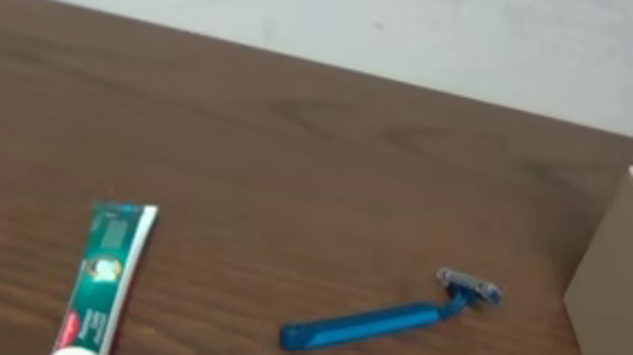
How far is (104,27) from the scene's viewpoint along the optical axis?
582 millimetres

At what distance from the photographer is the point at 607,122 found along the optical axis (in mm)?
624

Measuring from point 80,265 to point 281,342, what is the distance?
10.4 centimetres

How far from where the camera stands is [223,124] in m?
0.494

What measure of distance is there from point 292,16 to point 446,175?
0.199m

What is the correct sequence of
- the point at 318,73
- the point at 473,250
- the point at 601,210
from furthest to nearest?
the point at 318,73 → the point at 601,210 → the point at 473,250

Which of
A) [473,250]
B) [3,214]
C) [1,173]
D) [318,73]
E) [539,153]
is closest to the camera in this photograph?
[3,214]

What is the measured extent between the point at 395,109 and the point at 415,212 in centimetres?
14.2

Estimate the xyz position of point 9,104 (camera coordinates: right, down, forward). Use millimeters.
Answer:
(-189, -45, 459)

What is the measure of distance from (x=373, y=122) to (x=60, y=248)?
260 mm

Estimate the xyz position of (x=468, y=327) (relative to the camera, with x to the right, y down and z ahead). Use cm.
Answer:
(8.0, 7.8, 36.9)

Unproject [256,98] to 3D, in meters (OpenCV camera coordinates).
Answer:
(-0.043, -0.059, 0.539)

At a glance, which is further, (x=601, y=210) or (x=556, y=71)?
(x=556, y=71)

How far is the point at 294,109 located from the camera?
534 millimetres

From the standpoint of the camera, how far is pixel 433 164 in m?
0.510

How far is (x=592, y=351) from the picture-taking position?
35.5 cm

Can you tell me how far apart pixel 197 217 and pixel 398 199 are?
132 millimetres

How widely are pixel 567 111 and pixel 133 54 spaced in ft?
1.208

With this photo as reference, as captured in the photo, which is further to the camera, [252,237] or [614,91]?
[614,91]

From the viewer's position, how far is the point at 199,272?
36.6cm

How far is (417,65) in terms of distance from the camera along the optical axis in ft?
2.004

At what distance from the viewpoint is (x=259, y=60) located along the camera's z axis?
0.593 m

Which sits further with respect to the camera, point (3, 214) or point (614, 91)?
point (614, 91)
